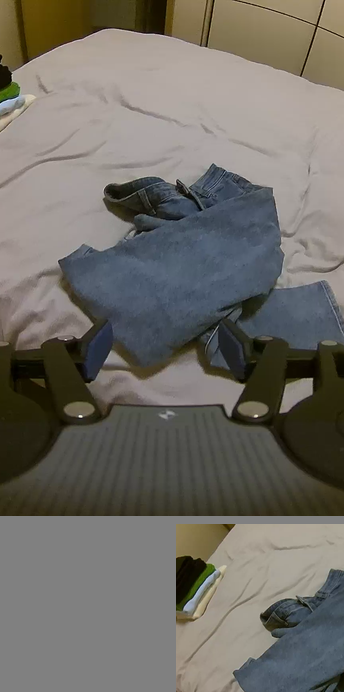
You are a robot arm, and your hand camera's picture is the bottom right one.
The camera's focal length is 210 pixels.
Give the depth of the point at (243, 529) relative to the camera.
Depth: 136.5 cm.
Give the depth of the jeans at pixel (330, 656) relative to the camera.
Depth: 43.5 cm.
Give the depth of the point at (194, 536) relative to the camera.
Depth: 221.4 cm.
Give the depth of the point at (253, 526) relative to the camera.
Depth: 129.2 cm.
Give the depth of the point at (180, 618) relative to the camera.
Depth: 107.8 cm.
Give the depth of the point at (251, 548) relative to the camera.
Depth: 109.7 cm.
